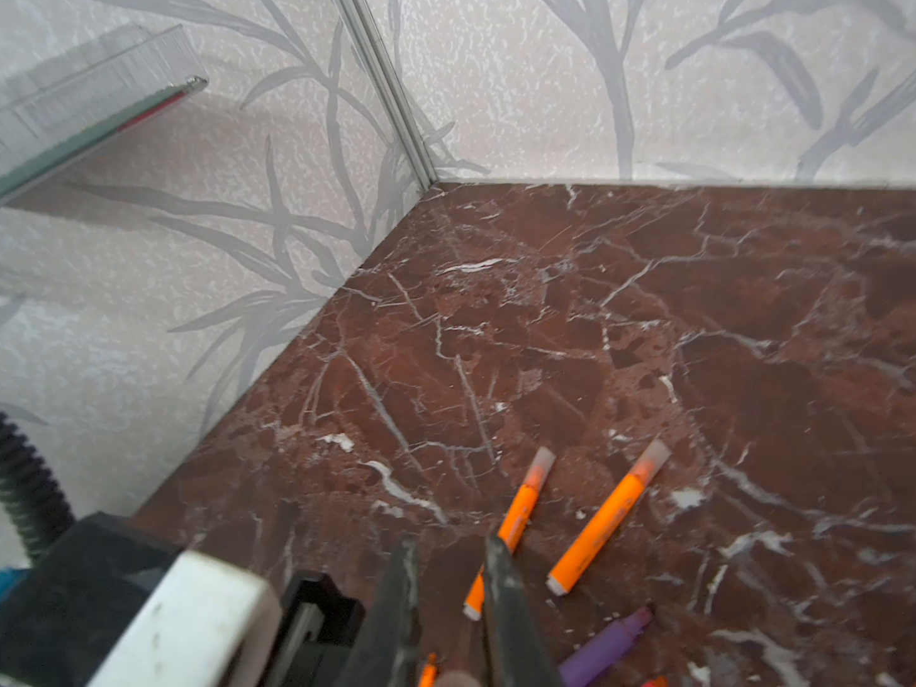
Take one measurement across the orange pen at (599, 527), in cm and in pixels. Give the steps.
Physical span ~ 13.5 cm
Edge pixels: (552, 592), (663, 443)
Span in the image = sqrt((663 - 552)**2 + (592 - 443)**2) = 186 px
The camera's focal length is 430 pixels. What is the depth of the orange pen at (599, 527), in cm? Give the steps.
Depth = focal length * physical span / span in the image = 430 * 13.5 / 186 = 31.2 cm
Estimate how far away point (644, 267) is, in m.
0.479
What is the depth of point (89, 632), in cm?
7.8
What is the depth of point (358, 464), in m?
0.451
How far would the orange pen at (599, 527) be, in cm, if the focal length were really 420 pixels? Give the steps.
Depth = focal length * physical span / span in the image = 420 * 13.5 / 186 = 30.5 cm
